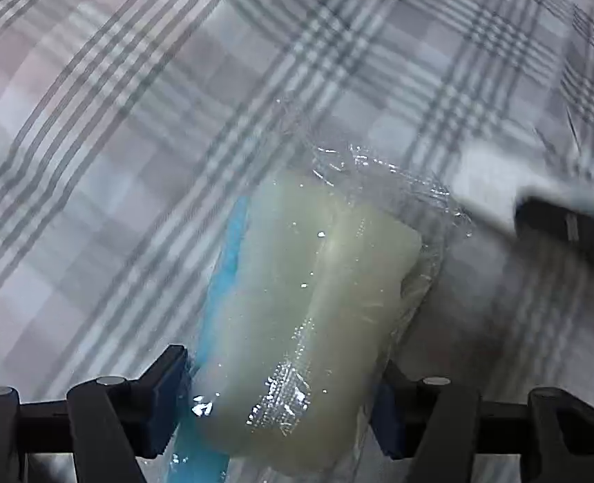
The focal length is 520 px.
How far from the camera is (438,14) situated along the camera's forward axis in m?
0.33

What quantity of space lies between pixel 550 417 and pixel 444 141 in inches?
9.21

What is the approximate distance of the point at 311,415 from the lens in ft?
0.40

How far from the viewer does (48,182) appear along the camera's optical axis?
253mm

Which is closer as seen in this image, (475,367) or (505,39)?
(475,367)

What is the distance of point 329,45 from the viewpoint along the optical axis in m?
0.30

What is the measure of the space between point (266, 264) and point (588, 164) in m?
0.28

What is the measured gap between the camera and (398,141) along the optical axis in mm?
290

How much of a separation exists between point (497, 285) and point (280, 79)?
17.1cm

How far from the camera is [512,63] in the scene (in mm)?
323

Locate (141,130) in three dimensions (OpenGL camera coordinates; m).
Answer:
(-0.085, 0.061, -0.268)

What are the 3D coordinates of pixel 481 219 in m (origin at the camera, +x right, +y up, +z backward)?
(0.104, 0.012, -0.279)

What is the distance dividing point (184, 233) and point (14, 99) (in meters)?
0.12

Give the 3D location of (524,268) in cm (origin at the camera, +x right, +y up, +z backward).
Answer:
(12.9, -1.5, -27.3)

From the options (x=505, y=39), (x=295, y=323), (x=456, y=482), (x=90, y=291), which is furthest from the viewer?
(x=505, y=39)

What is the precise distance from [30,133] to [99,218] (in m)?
0.06

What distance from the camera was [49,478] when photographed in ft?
0.65

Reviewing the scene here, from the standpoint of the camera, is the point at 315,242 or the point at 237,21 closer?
the point at 315,242

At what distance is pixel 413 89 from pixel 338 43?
5.5 cm

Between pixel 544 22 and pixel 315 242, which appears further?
pixel 544 22

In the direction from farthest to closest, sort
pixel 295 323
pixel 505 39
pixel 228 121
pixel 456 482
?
pixel 505 39 > pixel 228 121 > pixel 295 323 > pixel 456 482

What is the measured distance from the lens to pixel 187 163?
10.68 inches

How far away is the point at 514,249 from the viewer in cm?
27.5
